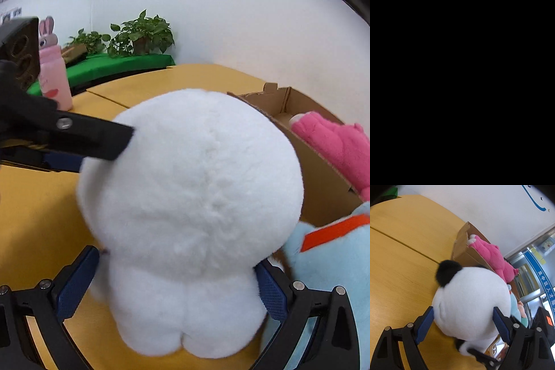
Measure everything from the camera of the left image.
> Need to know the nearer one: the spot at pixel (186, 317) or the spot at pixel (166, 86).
the spot at pixel (186, 317)
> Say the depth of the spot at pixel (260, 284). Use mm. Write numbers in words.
eighty-two millimetres
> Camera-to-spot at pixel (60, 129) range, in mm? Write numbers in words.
forty-three millimetres
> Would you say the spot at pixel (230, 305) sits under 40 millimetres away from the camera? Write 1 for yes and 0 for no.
0
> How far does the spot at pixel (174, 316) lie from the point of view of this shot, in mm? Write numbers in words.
seventy-five millimetres
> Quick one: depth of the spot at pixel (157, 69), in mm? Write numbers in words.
one thousand thirty-three millimetres
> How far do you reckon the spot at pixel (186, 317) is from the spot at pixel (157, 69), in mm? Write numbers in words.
one thousand three hundred twenty-one millimetres
